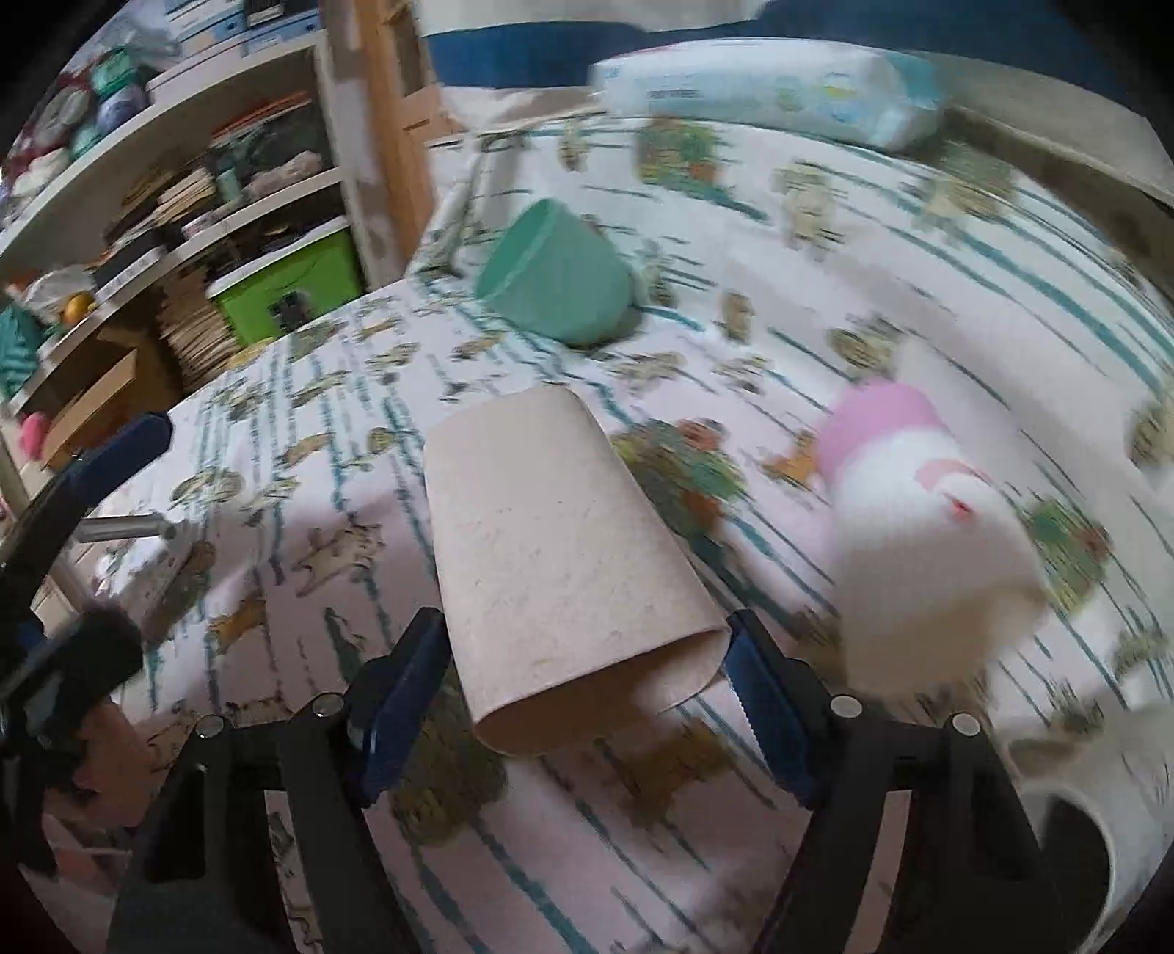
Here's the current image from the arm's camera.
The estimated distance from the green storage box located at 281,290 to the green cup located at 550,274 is 115.4 cm.
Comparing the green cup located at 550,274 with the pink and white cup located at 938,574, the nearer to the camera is the pink and white cup.
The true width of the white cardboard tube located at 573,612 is 6.4 cm.
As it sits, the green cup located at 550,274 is 8.3 cm tall.
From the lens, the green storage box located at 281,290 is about 94.3 cm away.
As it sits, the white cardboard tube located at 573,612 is 6.5 cm tall.
